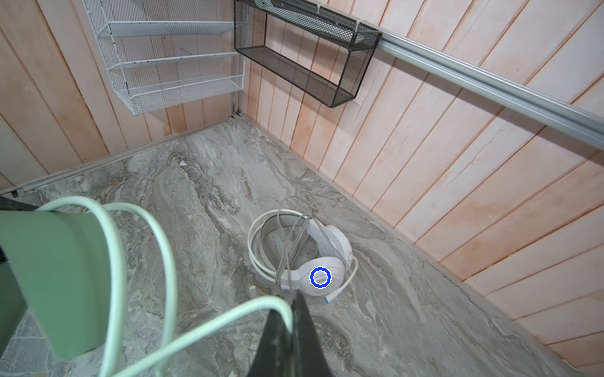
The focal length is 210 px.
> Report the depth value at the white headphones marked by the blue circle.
The white headphones marked by the blue circle has a depth from the camera of 381 mm.
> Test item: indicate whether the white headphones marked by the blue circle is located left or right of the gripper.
Relative to the gripper, the white headphones marked by the blue circle is on the right.
